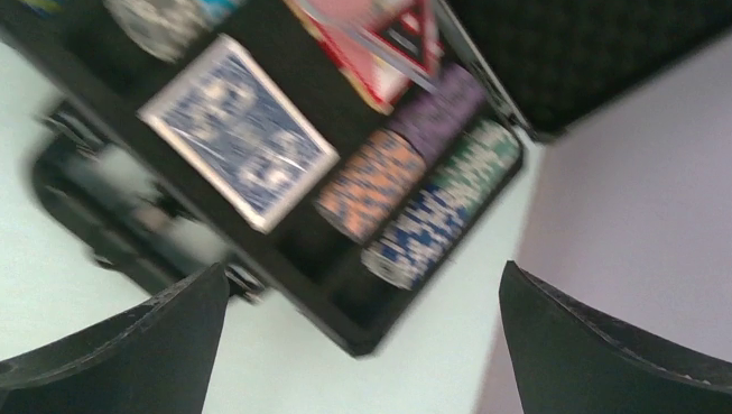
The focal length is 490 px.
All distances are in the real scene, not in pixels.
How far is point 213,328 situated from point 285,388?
0.821 feet

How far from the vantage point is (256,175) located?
281 mm

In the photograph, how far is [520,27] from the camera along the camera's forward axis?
13.46 inches

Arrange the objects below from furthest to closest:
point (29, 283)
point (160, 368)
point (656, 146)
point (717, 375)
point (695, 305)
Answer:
point (656, 146), point (695, 305), point (29, 283), point (160, 368), point (717, 375)

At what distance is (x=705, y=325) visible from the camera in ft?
1.135

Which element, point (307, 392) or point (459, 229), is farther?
point (307, 392)

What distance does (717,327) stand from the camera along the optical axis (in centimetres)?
33.9

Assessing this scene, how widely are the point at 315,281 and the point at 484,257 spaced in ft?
0.612

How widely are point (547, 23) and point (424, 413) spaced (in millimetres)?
329

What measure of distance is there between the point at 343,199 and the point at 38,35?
0.177 meters

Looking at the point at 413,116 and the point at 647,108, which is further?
the point at 647,108

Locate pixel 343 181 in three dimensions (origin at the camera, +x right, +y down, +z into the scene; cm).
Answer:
(-1.4, -1.6, 30.7)

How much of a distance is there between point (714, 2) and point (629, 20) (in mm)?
52

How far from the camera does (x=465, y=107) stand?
335 millimetres

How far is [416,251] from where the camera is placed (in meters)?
0.324

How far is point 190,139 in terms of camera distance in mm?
265

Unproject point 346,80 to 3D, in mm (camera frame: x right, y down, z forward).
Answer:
(-12, -80, 309)

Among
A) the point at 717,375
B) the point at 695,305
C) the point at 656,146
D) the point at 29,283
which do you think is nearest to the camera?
the point at 717,375

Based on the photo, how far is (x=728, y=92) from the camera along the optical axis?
1.234 ft

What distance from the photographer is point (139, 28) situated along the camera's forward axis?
256mm

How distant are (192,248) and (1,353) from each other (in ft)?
0.405

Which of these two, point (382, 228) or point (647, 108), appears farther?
point (647, 108)

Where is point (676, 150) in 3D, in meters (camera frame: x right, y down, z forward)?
(0.259, -0.047, 0.400)
